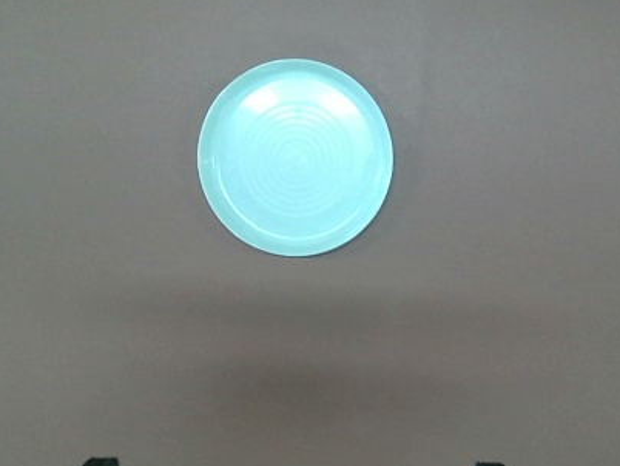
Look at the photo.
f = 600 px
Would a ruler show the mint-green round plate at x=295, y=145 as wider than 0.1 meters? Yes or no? yes
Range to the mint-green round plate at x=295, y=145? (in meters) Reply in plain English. Seen from the camera, the mint-green round plate at x=295, y=145 lies at a depth of 0.581 meters.
